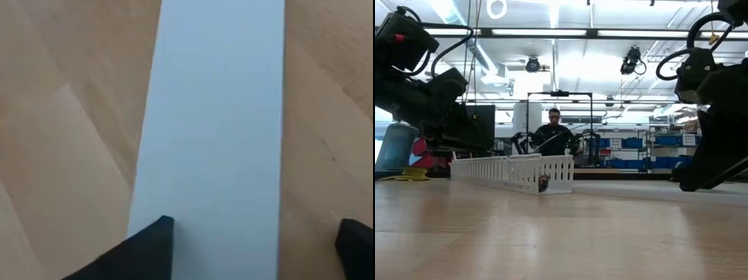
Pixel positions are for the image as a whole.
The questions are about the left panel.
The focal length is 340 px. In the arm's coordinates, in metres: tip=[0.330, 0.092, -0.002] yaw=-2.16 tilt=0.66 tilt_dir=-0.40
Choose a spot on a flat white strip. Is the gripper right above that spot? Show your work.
Flat white strip: at (215, 124)
Spot straight below the gripper: (253, 234)
Offset right in the picture ≈ -0.012 m
Offset up in the picture ≈ 0.035 m
Picture right, in the arm's axes = (cos(yaw), sin(yaw)) = (cos(-2.16), sin(-2.16)) = (-0.556, -0.831)
Picture up, in the arm's axes = (-sin(yaw), cos(yaw)) = (0.831, -0.556)
Move = offset right × picture right + offset up × picture up = -0.012 × (-0.556, -0.831) + 0.035 × (0.831, -0.556) = (0.036, -0.009) m
New position = tip + move = (0.330, 0.092) + (0.036, -0.009) = (0.366, 0.083) m
Distance to move = √(0.036² + (-0.009)²) = 0.037 m
Lined up (within 0.02 m)? 0.037 ≥ 0.02, so no
